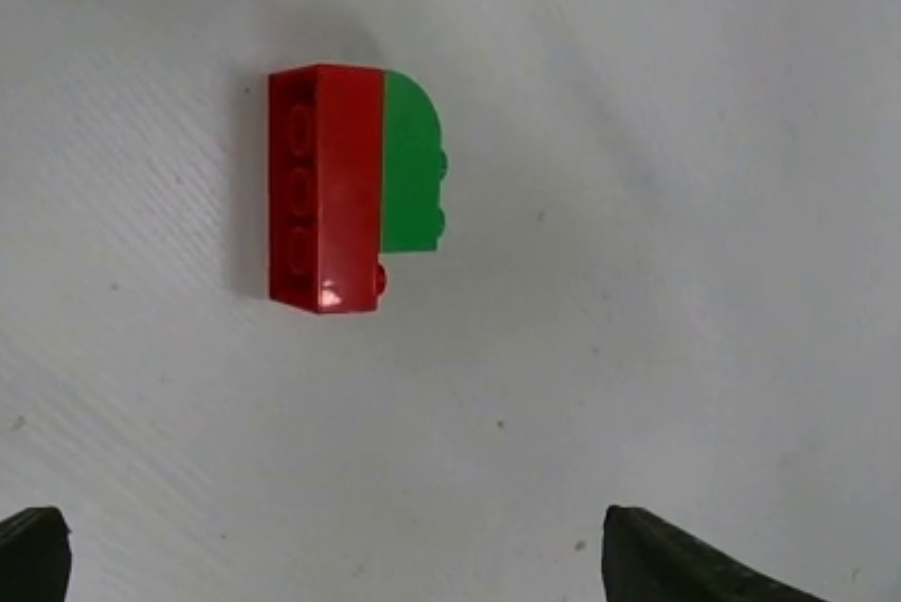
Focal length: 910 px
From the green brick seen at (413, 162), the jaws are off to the left as seen in the photo.
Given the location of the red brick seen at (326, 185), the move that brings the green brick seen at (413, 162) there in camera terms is 2.3 centimetres left, 0.9 centimetres down and 1.2 centimetres back.
